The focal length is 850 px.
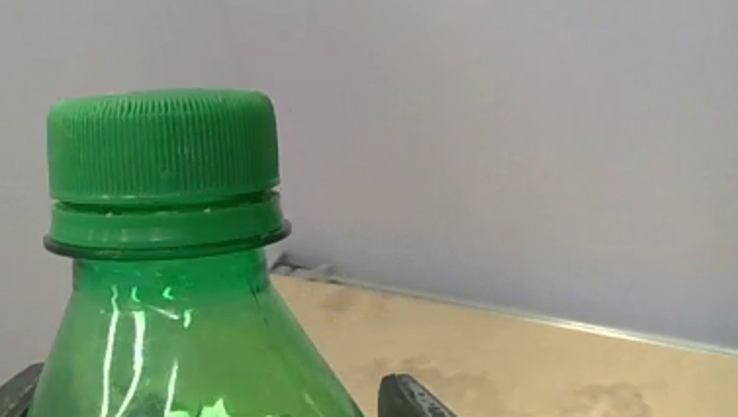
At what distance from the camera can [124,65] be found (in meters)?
0.874

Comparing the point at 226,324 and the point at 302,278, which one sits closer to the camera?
the point at 226,324

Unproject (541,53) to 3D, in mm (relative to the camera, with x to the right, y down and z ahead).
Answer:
(166, -152, 868)

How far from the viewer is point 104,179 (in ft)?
0.322

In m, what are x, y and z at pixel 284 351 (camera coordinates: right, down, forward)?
(-0.011, 0.018, 0.107)

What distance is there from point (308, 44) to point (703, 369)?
0.547 meters

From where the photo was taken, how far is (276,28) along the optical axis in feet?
3.286

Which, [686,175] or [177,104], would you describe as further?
[686,175]

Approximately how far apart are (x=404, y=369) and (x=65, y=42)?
19.44 inches

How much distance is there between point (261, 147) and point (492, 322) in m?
0.902

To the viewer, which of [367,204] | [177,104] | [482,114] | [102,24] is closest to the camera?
[177,104]

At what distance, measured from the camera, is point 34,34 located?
0.769 meters

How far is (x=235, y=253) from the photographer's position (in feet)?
0.346

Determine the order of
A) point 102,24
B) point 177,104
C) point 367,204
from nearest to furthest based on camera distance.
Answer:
point 177,104, point 102,24, point 367,204

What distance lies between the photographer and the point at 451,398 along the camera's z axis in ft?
2.898

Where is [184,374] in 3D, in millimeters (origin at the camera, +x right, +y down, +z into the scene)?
(-22, 20, 99)

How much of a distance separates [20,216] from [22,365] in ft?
0.506

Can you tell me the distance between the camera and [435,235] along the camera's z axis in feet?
3.442

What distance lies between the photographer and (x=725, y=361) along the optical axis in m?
0.882

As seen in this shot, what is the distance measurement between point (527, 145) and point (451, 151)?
8.9 centimetres

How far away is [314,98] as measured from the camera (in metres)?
1.030

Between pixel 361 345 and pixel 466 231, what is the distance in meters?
0.184

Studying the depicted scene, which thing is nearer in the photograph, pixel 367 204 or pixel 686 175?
pixel 686 175
